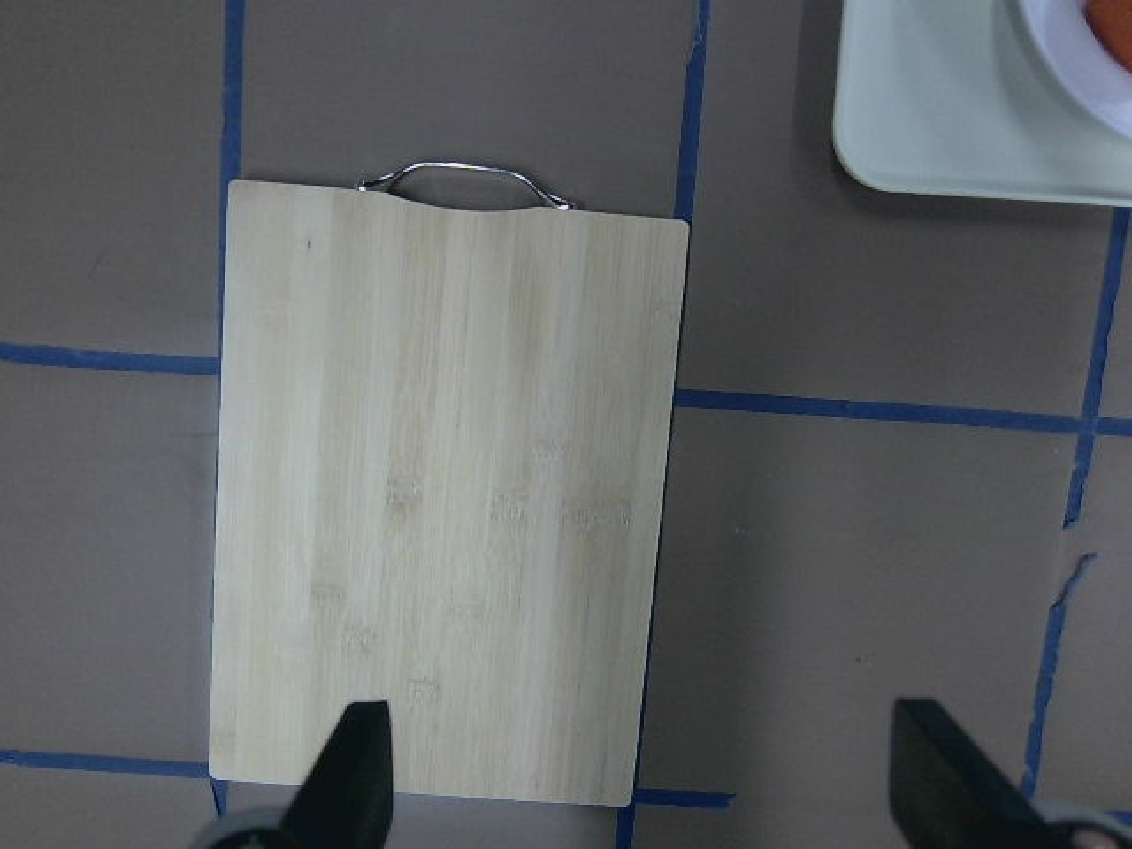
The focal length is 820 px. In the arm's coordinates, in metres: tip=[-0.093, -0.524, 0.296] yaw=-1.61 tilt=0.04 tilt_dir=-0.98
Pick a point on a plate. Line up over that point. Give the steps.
Plate: at (1083, 66)
Where the gripper would land: (581, 485)
Error right in the image ≈ 0.269 m
Error up in the image ≈ 0.218 m
Image right, in the arm's axes = (cos(yaw), sin(yaw)) = (cos(-1.61), sin(-1.61)) = (-0.039, -0.999)
Image up, in the arm's axes = (-sin(yaw), cos(yaw)) = (0.999, -0.039)
Move = error right × image right + error up × image up = 0.269 × (-0.039, -0.999) + 0.218 × (0.999, -0.039) = (0.207, -0.277) m
Goal = tip + move = (-0.093, -0.524) + (0.207, -0.277) = (0.114, -0.801) m
Distance to move = √(0.207² + (-0.277)²) = 0.346 m
Lined up before moving (within 0.02 m)? 0.346 ≥ 0.02, so no
